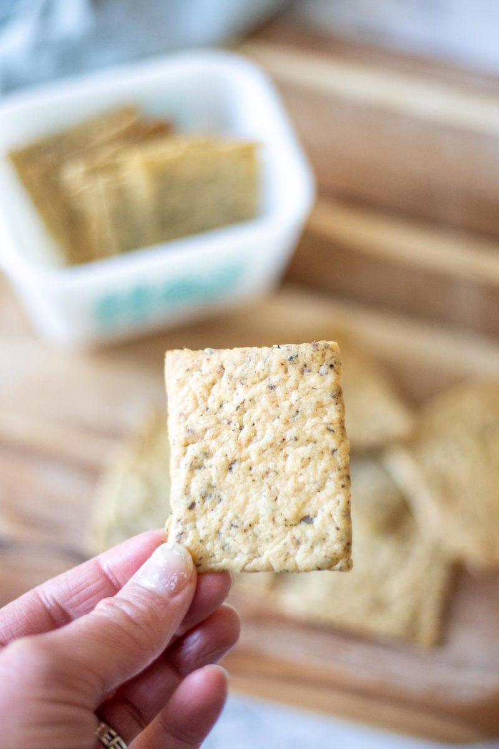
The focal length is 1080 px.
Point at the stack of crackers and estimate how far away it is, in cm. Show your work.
Position in the image: (135, 183)
Edges: (25, 187), (256, 178)
Size in the image = √((256 − 25)² + (187 − 178)²) = 231 px
True size ≈ 7.8 cm
Depth = focal length × true size ÷ size in the image = 1080 × 7.8 ÷ 231 = 36.5 cm
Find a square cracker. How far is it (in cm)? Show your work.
Position in the image: (260, 457)
Edges: (242, 349), (276, 570)
Size in the image = √((276 − 242)² + (570 − 349)²) = 224 px
True size ≈ 5.2 cm
Depth = focal length × true size ÷ size in the image = 1080 × 5.2 ÷ 224 = 25.1 cm
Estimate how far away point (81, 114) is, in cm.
38.3
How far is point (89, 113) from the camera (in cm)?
38.4
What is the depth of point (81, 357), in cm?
40.2
